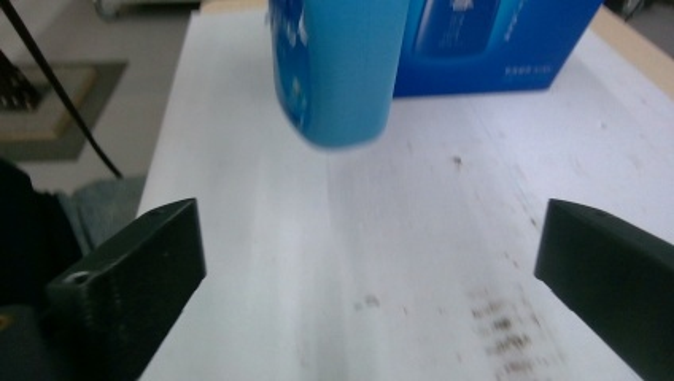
3D distance between pixel x=83, y=311 and pixel x=484, y=315: 21.4 cm
pixel x=83, y=311 camera distance: 5.5 cm
depth order pixel x=488, y=89 vs pixel x=484, y=315 - farther: pixel x=488, y=89
pixel x=631, y=159 depth from viewpoint: 29.4 cm
proximity winner pixel x=600, y=137 vs pixel x=188, y=315: pixel x=188, y=315
distance camera to pixel x=162, y=234: 7.7 cm
